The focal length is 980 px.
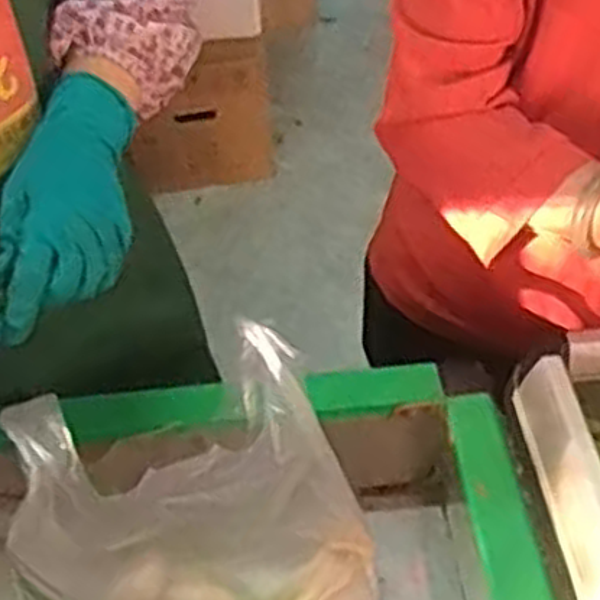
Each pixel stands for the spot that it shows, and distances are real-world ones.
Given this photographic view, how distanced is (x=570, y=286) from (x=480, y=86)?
0.219 m

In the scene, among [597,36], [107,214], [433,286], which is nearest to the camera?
[107,214]

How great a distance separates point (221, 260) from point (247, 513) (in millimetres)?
1386

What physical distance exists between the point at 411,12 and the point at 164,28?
0.184 meters

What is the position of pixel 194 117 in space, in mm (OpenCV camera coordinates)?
(-230, -399, 2123)

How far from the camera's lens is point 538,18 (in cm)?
71.0

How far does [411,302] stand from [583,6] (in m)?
0.389

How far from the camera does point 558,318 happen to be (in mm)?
899

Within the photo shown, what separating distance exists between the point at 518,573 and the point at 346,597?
0.520 ft

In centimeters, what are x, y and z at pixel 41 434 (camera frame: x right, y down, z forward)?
(-17.6, 9.0, 67.6)

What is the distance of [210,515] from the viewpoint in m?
0.718

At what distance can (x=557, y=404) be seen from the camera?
2.364 ft

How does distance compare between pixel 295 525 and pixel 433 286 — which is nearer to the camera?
pixel 295 525

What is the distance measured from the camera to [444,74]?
0.701 meters

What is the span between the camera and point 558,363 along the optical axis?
73.6 cm

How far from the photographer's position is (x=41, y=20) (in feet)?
2.238

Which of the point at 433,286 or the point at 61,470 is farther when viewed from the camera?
the point at 433,286

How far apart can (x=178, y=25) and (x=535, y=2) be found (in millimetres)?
266

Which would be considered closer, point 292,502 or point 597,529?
point 597,529

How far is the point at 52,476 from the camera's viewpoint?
660 millimetres

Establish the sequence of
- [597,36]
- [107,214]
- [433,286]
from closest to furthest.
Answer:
1. [107,214]
2. [597,36]
3. [433,286]

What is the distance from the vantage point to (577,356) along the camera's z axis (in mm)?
754

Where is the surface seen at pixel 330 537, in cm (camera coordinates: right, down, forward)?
(2.3, 17.7, 75.6)
